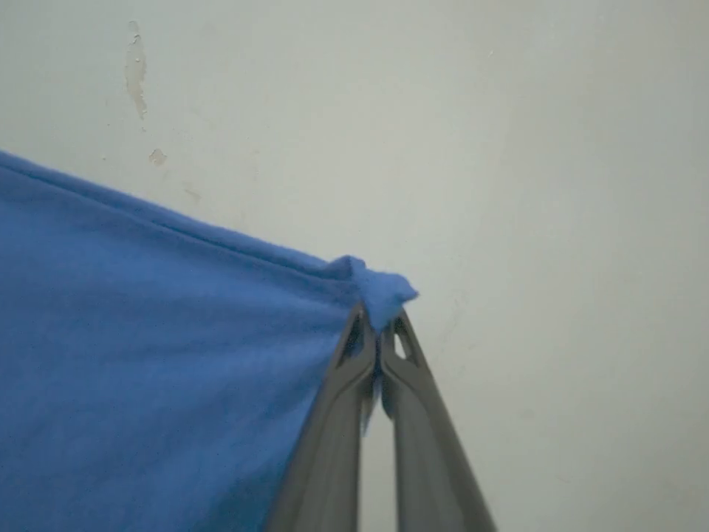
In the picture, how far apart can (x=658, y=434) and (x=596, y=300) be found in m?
0.170

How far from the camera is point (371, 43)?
0.348 m

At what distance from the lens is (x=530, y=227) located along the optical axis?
34.8cm

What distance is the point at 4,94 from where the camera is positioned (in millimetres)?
401

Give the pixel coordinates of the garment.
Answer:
(94,333)

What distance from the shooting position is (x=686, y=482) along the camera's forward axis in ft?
1.224

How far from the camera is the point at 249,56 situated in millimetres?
365

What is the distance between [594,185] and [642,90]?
9.9cm

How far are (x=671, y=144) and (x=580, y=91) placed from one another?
10.3 centimetres

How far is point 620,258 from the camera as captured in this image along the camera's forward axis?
0.342 meters

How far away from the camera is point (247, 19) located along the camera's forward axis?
1.188 ft

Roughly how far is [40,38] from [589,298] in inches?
24.82

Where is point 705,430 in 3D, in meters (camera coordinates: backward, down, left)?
(-0.358, 0.180, -0.382)

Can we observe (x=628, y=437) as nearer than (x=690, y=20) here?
No

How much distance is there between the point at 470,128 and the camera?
0.345 meters

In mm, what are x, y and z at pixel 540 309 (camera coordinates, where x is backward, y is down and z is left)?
(-357, 44, -189)
